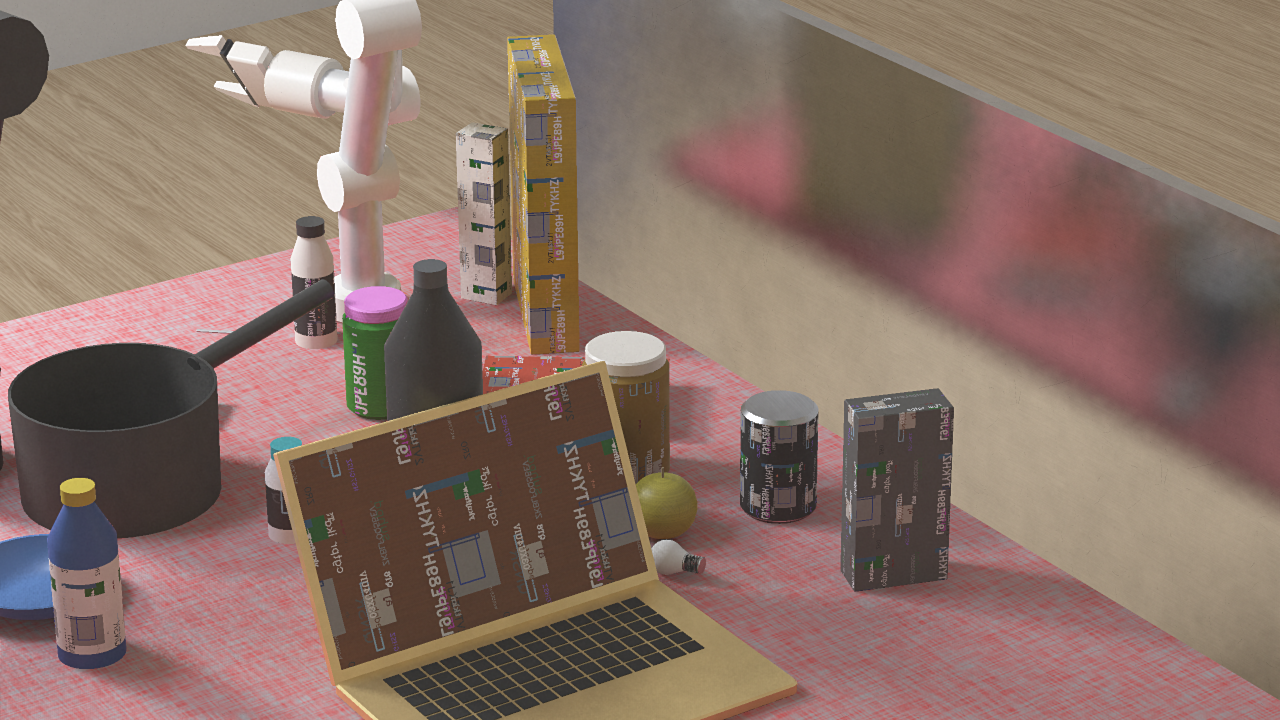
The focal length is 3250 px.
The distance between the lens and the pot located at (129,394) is 324 centimetres.
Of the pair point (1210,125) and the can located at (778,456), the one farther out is point (1210,125).
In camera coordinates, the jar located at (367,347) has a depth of 328 centimetres.
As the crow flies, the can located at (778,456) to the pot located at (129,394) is 66 centimetres.
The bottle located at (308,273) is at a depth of 344 centimetres.
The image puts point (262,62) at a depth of 370 centimetres.
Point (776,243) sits 356 centimetres from the camera.
